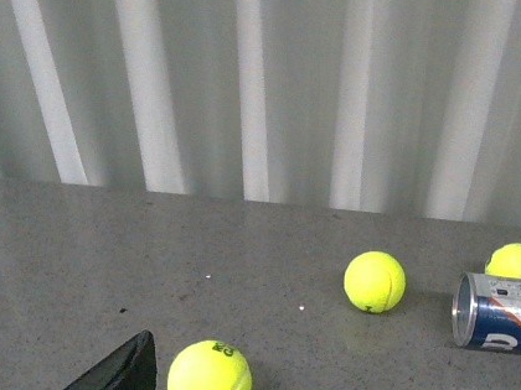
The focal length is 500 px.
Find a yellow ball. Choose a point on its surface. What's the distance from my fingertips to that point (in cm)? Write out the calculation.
Where the fingertips would meet: at (351, 354), depth ~ 10.2 cm
Yellow ball: at (207, 373), depth ~ 37.6 cm
Ahead = object depth - fingertip depth = 37.6 - 10.2 = 27.4 cm
Right of the fingertips ~ -8.5 cm
Down from the fingertips ~ 7.2 cm
Straight-line distance = sqrt(ahead**2 + right**2 + down**2) = sqrt(27.4**2 + (-8.5)**2 + 7.2**2) = 29.6 cm
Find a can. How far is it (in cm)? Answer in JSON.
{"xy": [500, 313], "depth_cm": 46.8}
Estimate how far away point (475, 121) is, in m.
0.654
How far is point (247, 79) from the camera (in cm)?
65.4
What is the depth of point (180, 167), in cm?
74.1
